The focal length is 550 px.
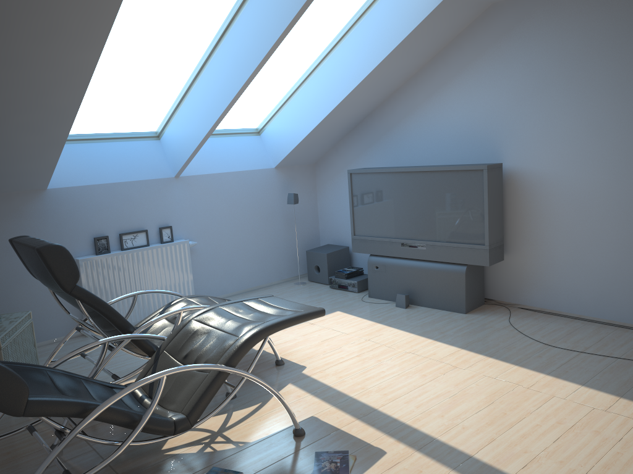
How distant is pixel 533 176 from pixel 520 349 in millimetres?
1684

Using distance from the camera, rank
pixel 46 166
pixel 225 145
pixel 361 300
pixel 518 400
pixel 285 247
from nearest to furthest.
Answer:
pixel 518 400
pixel 46 166
pixel 361 300
pixel 225 145
pixel 285 247

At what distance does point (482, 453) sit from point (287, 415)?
124cm

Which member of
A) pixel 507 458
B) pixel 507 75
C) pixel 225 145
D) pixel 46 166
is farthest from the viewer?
pixel 225 145

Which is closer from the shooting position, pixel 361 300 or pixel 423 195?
pixel 423 195

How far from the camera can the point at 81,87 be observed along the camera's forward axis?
4.02 m

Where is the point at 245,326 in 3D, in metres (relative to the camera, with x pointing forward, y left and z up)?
(3.21, 0.41, -0.53)

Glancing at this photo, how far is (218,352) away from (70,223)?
10.1 ft

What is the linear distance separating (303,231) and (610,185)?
12.6 feet

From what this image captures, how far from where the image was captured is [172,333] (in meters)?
3.49

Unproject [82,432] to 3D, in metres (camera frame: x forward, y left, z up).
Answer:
(2.60, 1.11, -0.93)

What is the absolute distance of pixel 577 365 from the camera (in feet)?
13.2

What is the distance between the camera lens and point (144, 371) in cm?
336

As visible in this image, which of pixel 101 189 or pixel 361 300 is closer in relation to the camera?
pixel 101 189

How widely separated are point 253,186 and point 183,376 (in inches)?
154

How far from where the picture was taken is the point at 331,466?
2.91 m

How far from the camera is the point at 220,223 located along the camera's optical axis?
652 cm

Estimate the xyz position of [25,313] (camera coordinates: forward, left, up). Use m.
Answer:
(4.61, 2.44, -0.64)

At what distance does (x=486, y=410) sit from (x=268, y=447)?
1380 mm

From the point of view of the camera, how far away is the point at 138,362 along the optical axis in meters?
4.70

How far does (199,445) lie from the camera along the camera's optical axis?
3.27 meters

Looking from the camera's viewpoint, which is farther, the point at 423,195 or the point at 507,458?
the point at 423,195

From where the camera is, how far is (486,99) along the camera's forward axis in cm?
536
